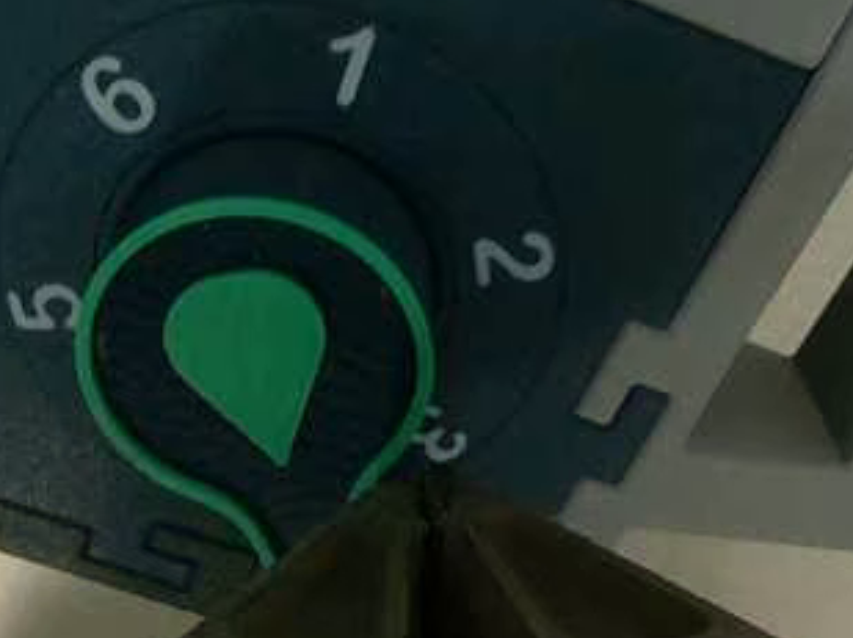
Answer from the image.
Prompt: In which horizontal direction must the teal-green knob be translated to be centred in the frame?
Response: right

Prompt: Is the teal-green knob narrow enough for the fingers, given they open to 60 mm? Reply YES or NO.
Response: YES

